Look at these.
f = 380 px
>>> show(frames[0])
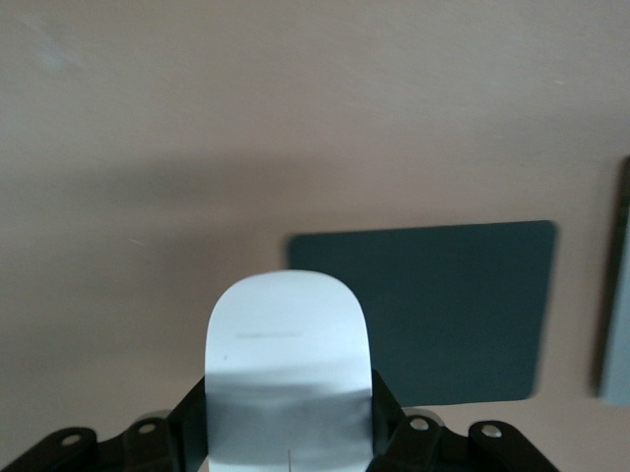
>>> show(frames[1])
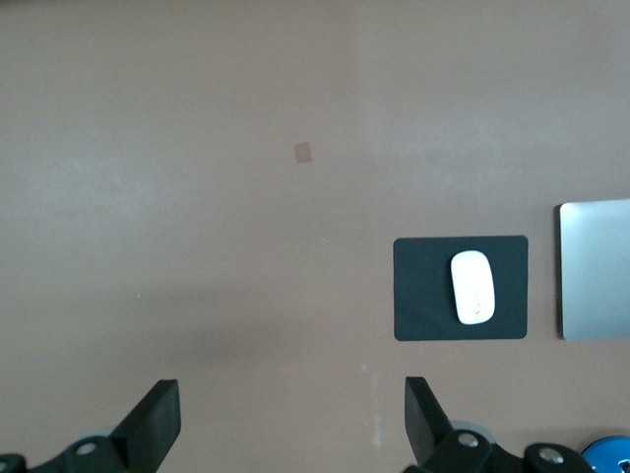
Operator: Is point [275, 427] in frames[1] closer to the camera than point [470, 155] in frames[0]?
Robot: Nope.
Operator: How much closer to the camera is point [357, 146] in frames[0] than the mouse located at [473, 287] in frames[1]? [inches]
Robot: 12.2 inches.
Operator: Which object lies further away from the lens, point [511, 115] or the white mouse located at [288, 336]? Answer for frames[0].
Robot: Point [511, 115].
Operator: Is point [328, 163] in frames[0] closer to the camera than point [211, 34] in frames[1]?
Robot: Yep.
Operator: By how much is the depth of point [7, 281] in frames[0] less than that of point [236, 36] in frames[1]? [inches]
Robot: 11.0 inches.
